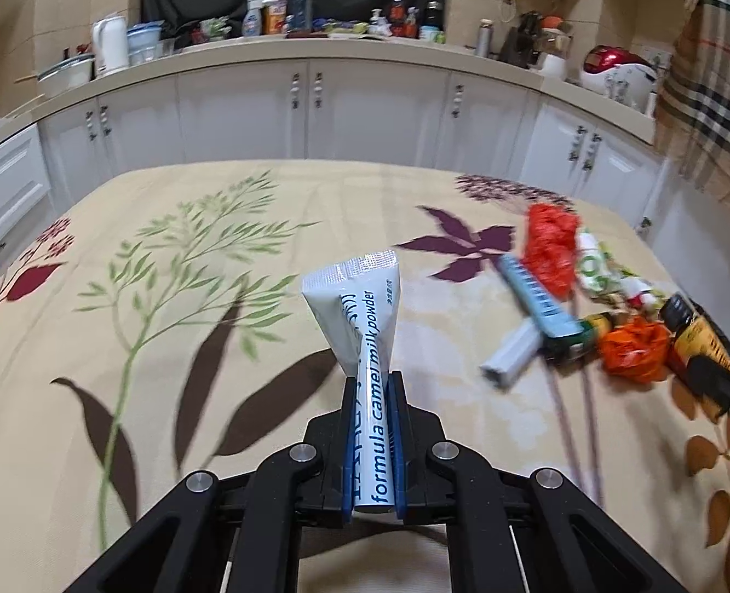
Out of the spot at 187,304 and the spot at 269,215, which is closer in? Answer: The spot at 187,304, it seems.
how far away is the spot at 203,212 from the camera in this shot Answer: It's about 0.291 metres away.
depth of the spot at 487,52 relative to the spot at 215,416, how much more Answer: It's 1.007 metres deeper.
How far does the spot at 187,304 sit from the spot at 354,350? Answer: roughly 0.137 metres
